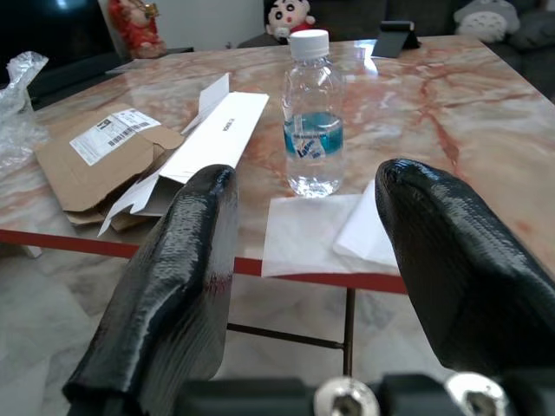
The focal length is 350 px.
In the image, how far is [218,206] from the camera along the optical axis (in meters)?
0.070

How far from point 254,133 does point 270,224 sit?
204mm

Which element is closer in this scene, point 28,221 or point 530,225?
point 530,225

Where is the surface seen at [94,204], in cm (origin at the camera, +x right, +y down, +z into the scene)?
(-16.3, 0.2, 32.2)

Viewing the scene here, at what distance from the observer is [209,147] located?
0.343 m

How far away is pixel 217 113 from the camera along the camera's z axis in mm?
426

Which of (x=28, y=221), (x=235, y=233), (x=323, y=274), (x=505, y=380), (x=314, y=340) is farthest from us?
(x=314, y=340)

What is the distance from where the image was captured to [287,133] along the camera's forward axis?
1.006 feet

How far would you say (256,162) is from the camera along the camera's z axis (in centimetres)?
40.3

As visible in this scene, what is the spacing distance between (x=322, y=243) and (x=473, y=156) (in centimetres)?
20.8

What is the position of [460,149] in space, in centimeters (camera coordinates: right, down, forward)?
(20.3, -5.8, 37.7)

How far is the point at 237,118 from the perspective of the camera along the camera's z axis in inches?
16.35

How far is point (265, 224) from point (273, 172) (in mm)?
93

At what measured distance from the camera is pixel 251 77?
0.727m

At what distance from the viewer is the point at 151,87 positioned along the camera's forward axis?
2.489 feet

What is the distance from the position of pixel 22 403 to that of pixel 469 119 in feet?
4.022

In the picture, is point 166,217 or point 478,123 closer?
point 166,217

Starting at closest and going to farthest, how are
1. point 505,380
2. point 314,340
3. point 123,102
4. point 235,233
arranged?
point 505,380 < point 235,233 < point 123,102 < point 314,340

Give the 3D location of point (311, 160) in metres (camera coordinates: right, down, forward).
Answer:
(0.034, -0.037, 0.309)

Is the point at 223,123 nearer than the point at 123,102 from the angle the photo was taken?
Yes

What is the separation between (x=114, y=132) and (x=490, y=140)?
43.8cm

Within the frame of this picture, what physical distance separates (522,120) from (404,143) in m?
0.158

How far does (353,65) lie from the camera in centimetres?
72.1
